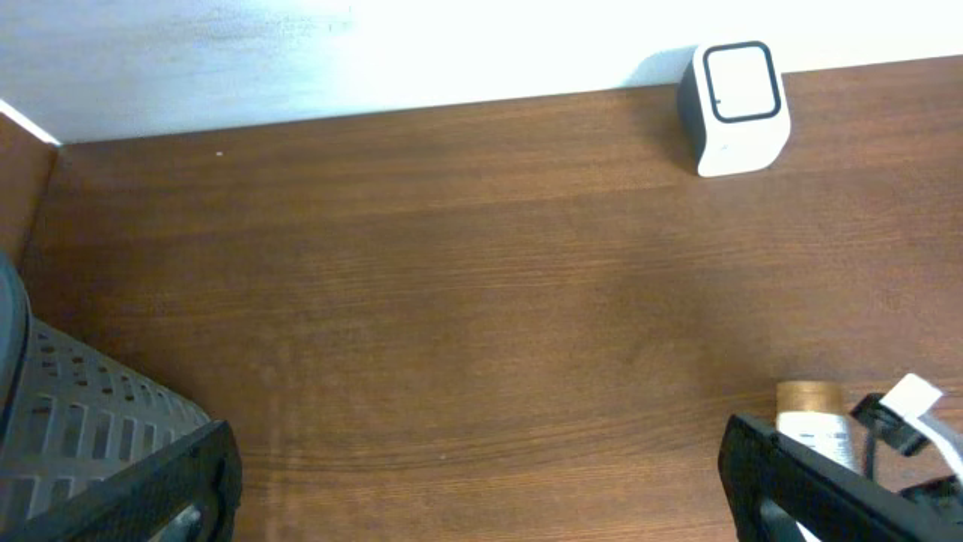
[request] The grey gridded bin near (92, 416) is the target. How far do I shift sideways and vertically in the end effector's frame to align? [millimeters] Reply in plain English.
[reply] To center the grey gridded bin near (92, 416) on the tool axis, the gripper moves 226 mm left and 126 mm down.
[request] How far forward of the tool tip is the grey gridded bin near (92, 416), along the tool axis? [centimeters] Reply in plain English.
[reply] Along where the gripper points, the separation between its tips and the grey gridded bin near (92, 416) is 14.3 cm.
